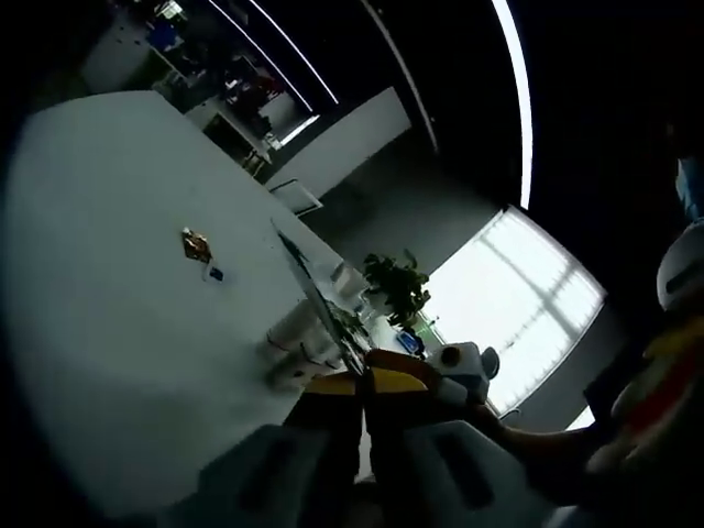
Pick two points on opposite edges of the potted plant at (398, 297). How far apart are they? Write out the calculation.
True span ~ 32.0 cm
Edges: (394, 259), (402, 325)
Apparent span = sqrt((402 - 394)**2 + (325 - 259)**2) = 66 px
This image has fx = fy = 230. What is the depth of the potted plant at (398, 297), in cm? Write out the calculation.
Depth = focal length * true span / apparent span = 230 * 32.0 / 66 = 111.5 cm
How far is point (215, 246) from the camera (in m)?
0.385
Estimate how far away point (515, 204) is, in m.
2.425
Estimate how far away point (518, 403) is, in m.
1.518
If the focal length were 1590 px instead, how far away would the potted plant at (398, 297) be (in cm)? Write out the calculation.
Depth = focal length * true span / apparent span = 1590 * 32.0 / 66 = 770.9 cm
